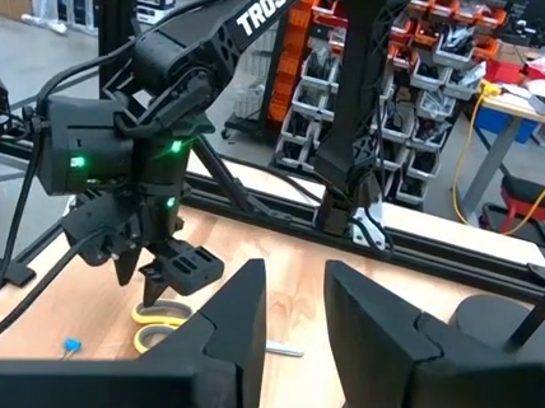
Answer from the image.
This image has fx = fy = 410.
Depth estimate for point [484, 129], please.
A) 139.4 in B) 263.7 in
A) 139.4 in
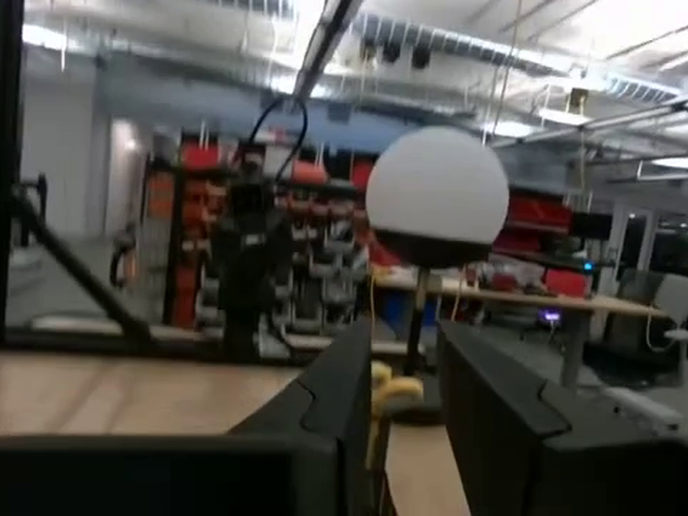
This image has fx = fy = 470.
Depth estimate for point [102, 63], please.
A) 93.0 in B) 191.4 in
B) 191.4 in
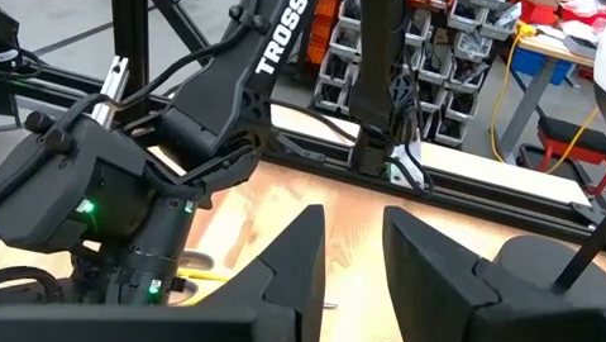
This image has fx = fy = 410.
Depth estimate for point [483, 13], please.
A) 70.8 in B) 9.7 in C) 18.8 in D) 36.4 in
A) 70.8 in
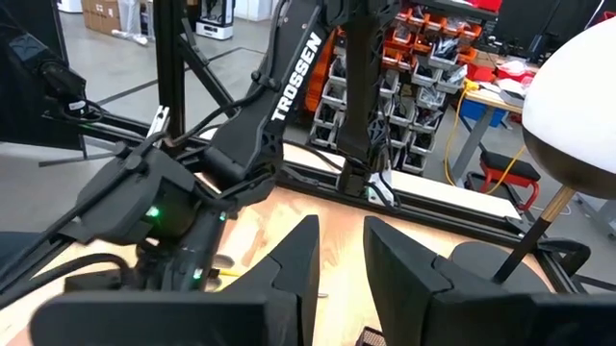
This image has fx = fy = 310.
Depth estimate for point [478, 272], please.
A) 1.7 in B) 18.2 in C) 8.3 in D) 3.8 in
B) 18.2 in
